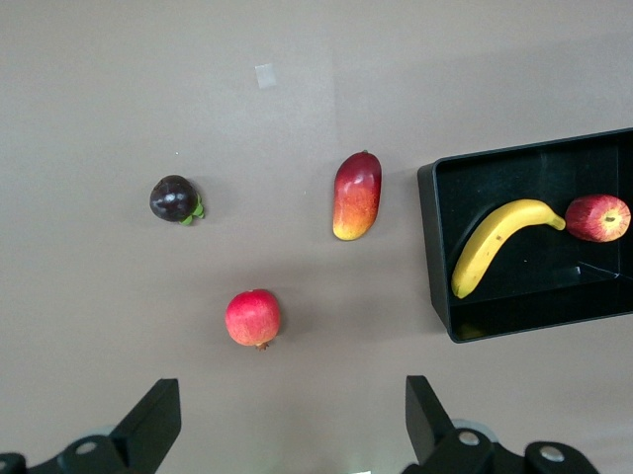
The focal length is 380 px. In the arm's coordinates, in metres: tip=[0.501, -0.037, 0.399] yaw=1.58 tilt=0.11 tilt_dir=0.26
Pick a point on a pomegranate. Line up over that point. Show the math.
Pomegranate: at (252, 317)
Where the gripper would land: (305, 231)
Error right in the image ≈ -0.074 m
Error up in the image ≈ -0.107 m
Image right, in the arm's axes = (cos(yaw), sin(yaw)) = (cos(1.58), sin(1.58)) = (-0.009, 1.000)
Image up, in the arm's axes = (-sin(yaw), cos(yaw)) = (-1.000, -0.009)
Move = error right · image right + error up · image up = -0.074 · (-0.009, 1.000) + (-0.107) · (-1.000, -0.009) = (0.108, -0.073) m
Target = tip + move = (0.501, -0.037) + (0.108, -0.073) = (0.609, -0.110) m
Length of the move = √(0.108² + (-0.073)²) = 0.130 m
Already lined up (within 0.02 m)? 0.130 ≥ 0.02, so no
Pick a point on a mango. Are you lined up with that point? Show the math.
Mango: at (357, 196)
Where the gripper would land: (305, 231)
Error right in the image ≈ 0.071 m
Error up in the image ≈ 0.054 m
Image right, in the arm's axes = (cos(yaw), sin(yaw)) = (cos(1.58), sin(1.58)) = (-0.009, 1.000)
Image up, in the arm's axes = (-sin(yaw), cos(yaw)) = (-1.000, -0.009)
Move = error right · image right + error up · image up = 0.071 · (-0.009, 1.000) + 0.054 · (-1.000, -0.009) = (-0.055, 0.071) m
Target = tip + move = (0.501, -0.037) + (-0.055, 0.071) = (0.446, 0.034) m
Length of the move = √((-0.055)² + 0.071²) = 0.090 m
Lined up (within 0.02 m)? 0.090 ≥ 0.02, so no
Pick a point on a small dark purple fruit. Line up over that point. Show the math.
Small dark purple fruit: at (175, 198)
Where the gripper would land: (305, 231)
Error right in the image ≈ -0.168 m
Error up in the image ≈ 0.055 m
Image right, in the arm's axes = (cos(yaw), sin(yaw)) = (cos(1.58), sin(1.58)) = (-0.009, 1.000)
Image up, in the arm's axes = (-sin(yaw), cos(yaw)) = (-1.000, -0.009)
Move = error right · image right + error up · image up = -0.168 · (-0.009, 1.000) + 0.055 · (-1.000, -0.009) = (-0.053, -0.168) m
Target = tip + move = (0.501, -0.037) + (-0.053, -0.168) = (0.448, -0.205) m
Length of the move = √((-0.053)² + (-0.168)²) = 0.176 m
Already lined up (within 0.02 m)? 0.176 ≥ 0.02, so no
